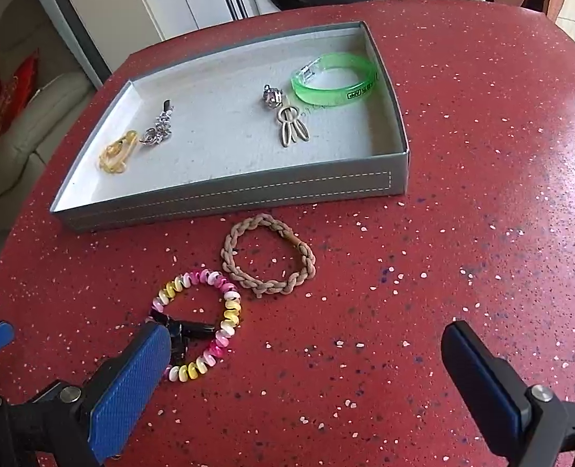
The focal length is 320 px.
**Question:** Which would the camera see as farther away: the spot at (260, 319) or the spot at (473, 347)?
**Answer:** The spot at (260, 319)

**Question:** The spot at (193, 328) is it farther from camera than the spot at (337, 102)? True or false?
**Answer:** False

**Question:** How far back from the lens is the spot at (114, 342) in cm? A rough figure will do.
**Answer:** 19 centimeters

